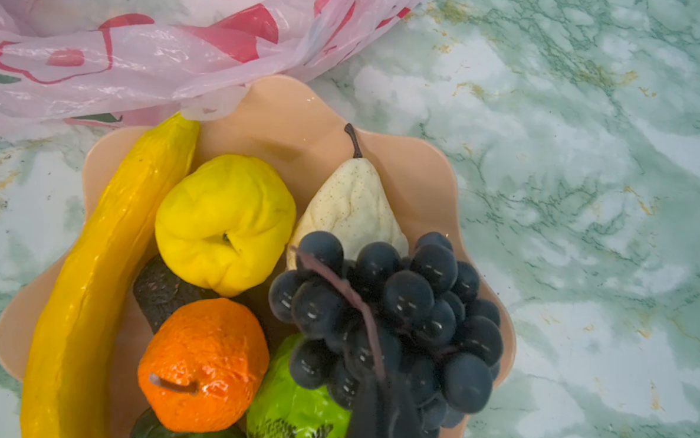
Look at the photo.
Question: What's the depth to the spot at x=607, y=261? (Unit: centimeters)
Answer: 27.0 cm.

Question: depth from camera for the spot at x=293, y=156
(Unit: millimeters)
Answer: 244 mm.

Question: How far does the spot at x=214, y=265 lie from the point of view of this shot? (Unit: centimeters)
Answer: 20.2 cm.

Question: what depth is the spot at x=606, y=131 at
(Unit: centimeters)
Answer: 27.2 cm.

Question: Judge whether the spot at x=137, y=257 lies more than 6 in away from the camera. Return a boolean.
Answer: True

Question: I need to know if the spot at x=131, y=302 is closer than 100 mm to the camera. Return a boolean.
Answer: False

